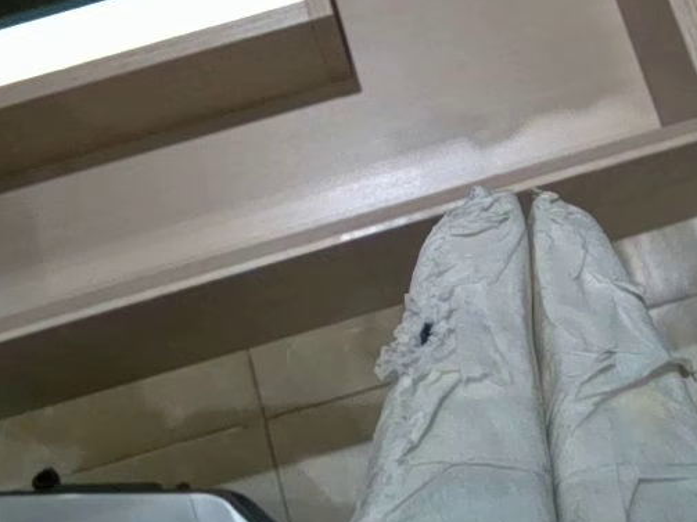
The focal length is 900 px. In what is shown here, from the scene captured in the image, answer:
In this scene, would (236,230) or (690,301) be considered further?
(690,301)

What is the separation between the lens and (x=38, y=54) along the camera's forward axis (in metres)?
0.880

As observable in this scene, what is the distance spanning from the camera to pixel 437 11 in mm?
806

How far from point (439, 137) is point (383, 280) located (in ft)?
0.616

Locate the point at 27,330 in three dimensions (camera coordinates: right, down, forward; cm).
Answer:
(-19.5, 4.3, 57.6)

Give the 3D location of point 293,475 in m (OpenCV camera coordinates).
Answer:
(-0.056, 0.231, 0.971)

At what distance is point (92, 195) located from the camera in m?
0.807

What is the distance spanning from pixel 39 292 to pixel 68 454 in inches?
11.22

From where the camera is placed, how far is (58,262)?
31.44 inches

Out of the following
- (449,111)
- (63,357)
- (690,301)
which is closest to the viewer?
(63,357)

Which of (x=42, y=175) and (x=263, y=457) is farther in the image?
(x=263, y=457)

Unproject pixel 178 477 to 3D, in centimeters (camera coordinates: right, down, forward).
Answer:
(-18.0, 23.4, 98.9)

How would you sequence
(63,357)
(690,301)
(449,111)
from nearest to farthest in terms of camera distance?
1. (63,357)
2. (449,111)
3. (690,301)

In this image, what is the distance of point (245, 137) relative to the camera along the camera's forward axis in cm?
80.2

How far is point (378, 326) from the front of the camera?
3.277ft

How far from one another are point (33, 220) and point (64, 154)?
6.4 cm

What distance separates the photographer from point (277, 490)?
0.969m

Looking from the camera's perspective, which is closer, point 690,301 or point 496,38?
point 496,38

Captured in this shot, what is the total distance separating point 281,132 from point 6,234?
0.828ft

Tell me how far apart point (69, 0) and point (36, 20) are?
0.118ft

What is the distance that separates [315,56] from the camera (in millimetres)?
745

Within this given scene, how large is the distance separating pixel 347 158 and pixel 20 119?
260mm

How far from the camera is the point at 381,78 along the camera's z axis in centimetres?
79.9
